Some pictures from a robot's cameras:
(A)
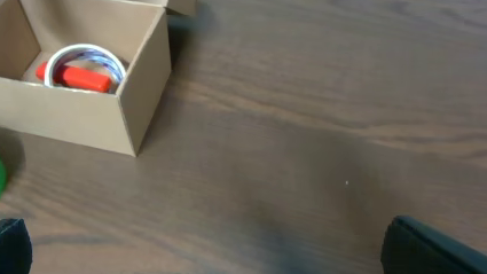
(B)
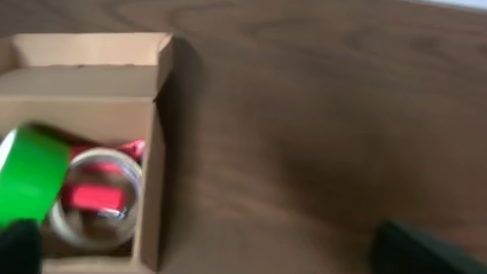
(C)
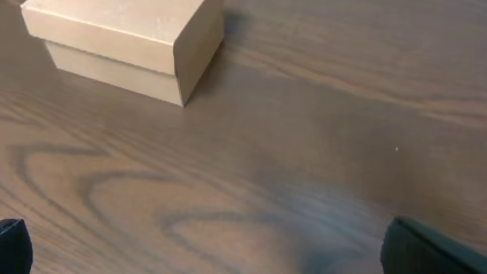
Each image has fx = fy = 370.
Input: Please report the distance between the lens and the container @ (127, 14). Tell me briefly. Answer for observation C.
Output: The depth is 380 mm.
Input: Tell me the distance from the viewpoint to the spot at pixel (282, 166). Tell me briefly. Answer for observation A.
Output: The spot at pixel (282, 166) sits about 400 mm away.
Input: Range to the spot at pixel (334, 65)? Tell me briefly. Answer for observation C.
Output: Somewhere near 484 mm.
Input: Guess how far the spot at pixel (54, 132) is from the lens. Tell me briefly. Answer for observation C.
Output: 417 mm, roughly.
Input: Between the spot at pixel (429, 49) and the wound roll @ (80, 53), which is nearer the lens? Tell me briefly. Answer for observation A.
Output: The wound roll @ (80, 53) is closer to the camera.
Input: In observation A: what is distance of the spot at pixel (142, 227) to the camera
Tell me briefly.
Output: Depth: 350 mm.
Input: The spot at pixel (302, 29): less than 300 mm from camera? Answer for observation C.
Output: no
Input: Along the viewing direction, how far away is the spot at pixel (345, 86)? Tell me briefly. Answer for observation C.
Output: It's 464 mm away.
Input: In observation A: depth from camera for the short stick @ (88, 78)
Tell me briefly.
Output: Its depth is about 400 mm.
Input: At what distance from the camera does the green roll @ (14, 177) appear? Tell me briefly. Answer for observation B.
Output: Its depth is about 297 mm.
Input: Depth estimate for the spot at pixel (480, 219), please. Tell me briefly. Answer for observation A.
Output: About 385 mm from the camera.
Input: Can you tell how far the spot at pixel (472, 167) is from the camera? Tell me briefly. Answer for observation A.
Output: 418 mm or so.
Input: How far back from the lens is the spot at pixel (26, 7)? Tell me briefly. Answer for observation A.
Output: It's about 414 mm away.
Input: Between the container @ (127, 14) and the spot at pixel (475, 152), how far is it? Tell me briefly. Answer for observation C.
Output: They're about 395 mm apart.
